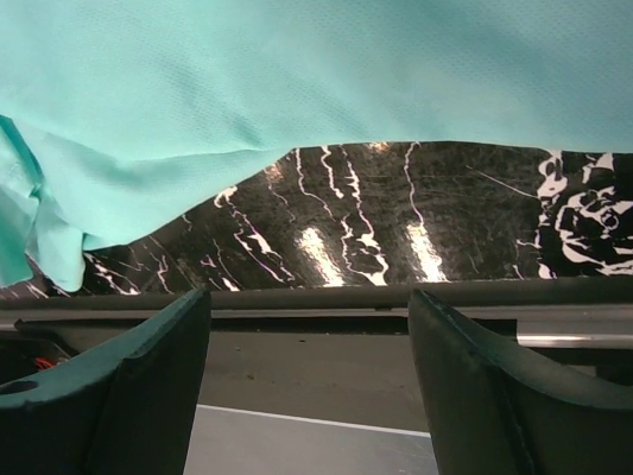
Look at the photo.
What's the z-distance of the spot at pixel (156,238) from the camera?
1. 5.8 centimetres
2. 30.1 centimetres
3. 10.1 centimetres
4. 17.4 centimetres
2

What depth would a depth sensor at the camera report for the cloth @ (309,44)?
1. 3.0 centimetres
2. 5.3 centimetres
3. 9.3 centimetres
4. 16.4 centimetres
4

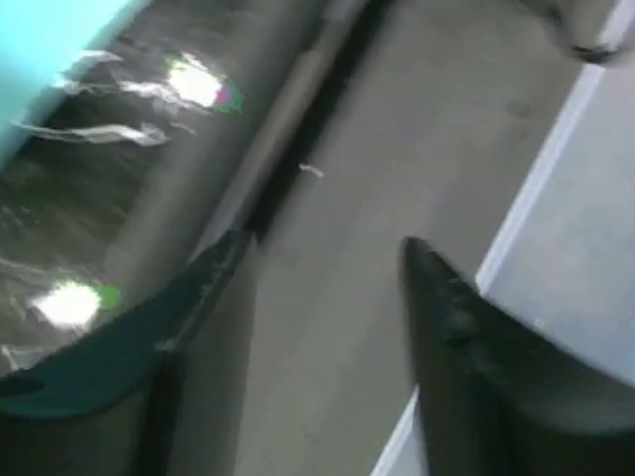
What's the z-distance of the spot at pixel (335,254) from the camera?
1. 4.7 centimetres
2. 2.2 centimetres
3. 10.3 centimetres
4. 22.7 centimetres
4

What depth would a depth sensor at the camera report for the spot at pixel (564,138)?
1. 108.7 centimetres
2. 30.3 centimetres
3. 57.4 centimetres
2

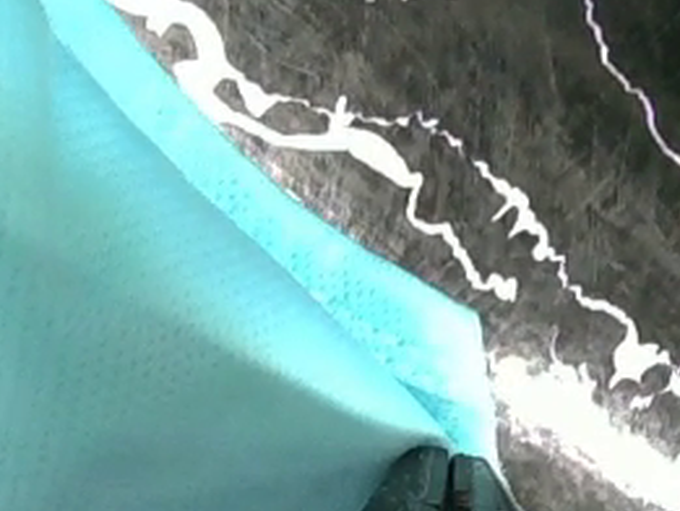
What's the z-distance of the spot at pixel (29,230) from the camera?
1. 5.5 centimetres
2. 11.3 centimetres
3. 23.2 centimetres
4. 2.7 centimetres
2

What depth would a depth sensor at the camera report for the spot at pixel (269,293)?
1. 25.0 centimetres
2. 13.0 centimetres
2

